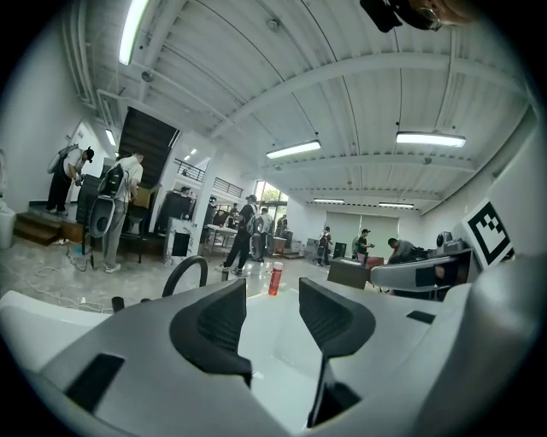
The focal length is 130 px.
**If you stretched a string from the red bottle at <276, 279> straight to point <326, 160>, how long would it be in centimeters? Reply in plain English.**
That's roughly 419 centimeters.

